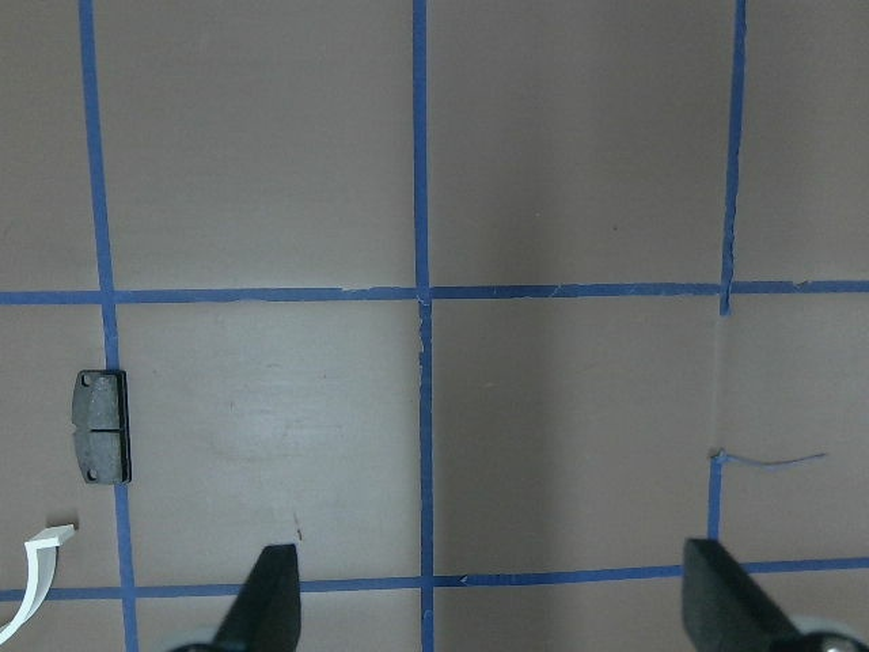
Which way is the small black block at <102, 425>, left or right of the gripper jaws? Answer: left
